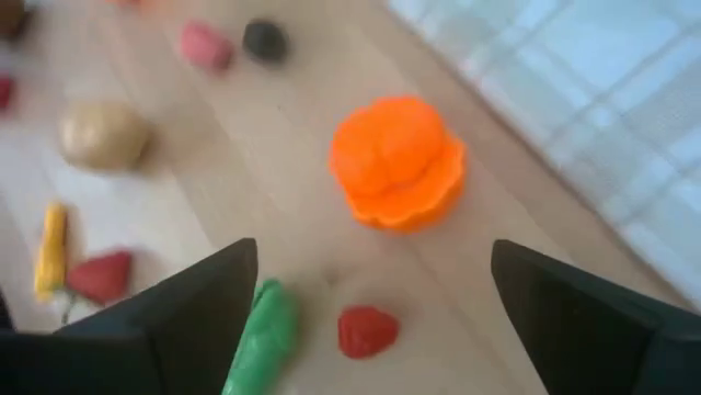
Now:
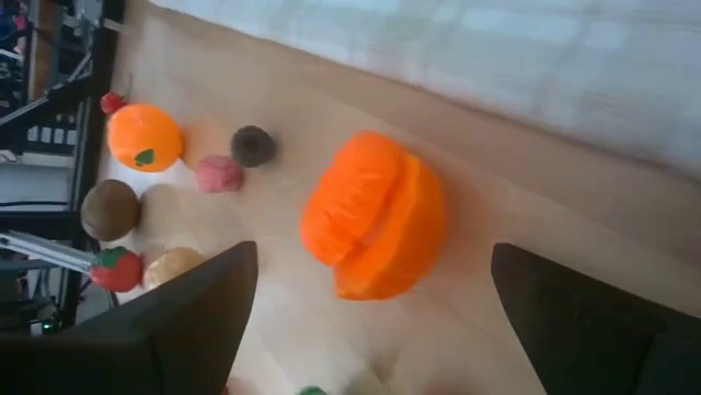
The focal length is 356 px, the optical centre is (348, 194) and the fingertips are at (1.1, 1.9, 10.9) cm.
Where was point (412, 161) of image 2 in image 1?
[458, 143]
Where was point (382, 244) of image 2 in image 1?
[413, 195]
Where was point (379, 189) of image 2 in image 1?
[426, 153]
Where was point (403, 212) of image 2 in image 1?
[444, 180]
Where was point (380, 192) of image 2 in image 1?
[426, 155]
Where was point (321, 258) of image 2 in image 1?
[345, 182]
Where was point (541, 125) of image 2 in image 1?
[544, 157]
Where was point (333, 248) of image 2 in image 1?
[374, 181]
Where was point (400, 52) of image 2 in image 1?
[467, 45]
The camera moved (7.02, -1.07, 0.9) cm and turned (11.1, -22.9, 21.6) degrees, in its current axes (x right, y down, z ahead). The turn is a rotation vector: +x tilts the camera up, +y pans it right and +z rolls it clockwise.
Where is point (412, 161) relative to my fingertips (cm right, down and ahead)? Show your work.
In image 1: (458, 143)
Lens distortion: small
Without the rotation = (458, 143) rotated by (-11.1, 22.9, -21.6) degrees = (617, 133)
Disparity in x = 617 − 412 = 205 px
Pixels from centre = 617 − 348 = 269 px
Depth = (focal length × move right − pixels from centre × move ahead) / disparity = (356 × 7.02 − 269 × 0.9) / 205 = (2499.12 − 242.1) / 205 = 2257.02 / 205 = 11.0 cm
Right of the camera = (x − centre x) × depth / focal length = (412 − 348) × 11.0 / 356 = 2.0 cm
Down from the camera = (y − centre y) × depth / focal length = (161 − 194) × 11.0 / 356 = -1.0 cm
Offset = (right, down, depth) − fingertips = (2.0, -1.0, 11.0) − (1.1, 1.9, 10.9) = (0.9, -2.9, 0.1) cm
Between the fingers? no
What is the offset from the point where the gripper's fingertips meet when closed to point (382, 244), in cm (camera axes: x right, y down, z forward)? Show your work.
In image 1: (413, 195)
Lens distortion: small
Without the rotation = (413, 195) rotated by (-11.1, 22.9, -21.6) degrees = (589, 211)
Disparity in x = 589 − 382 = 207 px
Pixels from centre = 589 − 348 = 241 px
Depth = (focal length × move right − pixels from centre × move ahead) / disparity = (356 × 7.02 − 241 × 0.9) / 207 = (2499.12 − 216.9) / 207 = 2282.22 / 207 = 11.0 cm
Right of the camera = (x − centre x) × depth / focal length = (382 − 348) × 11.0 / 356 = 1.1 cm
Down from the camera = (y − centre y) × depth / focal length = (244 − 194) × 11.0 / 356 = 1.5 cm
Offset = (right, down, depth) − fingertips = (1.1, 1.5, 11.0) − (1.1, 1.9, 10.9) = (0.0, -0.4, 0.1) cm
Between the fingers? yes
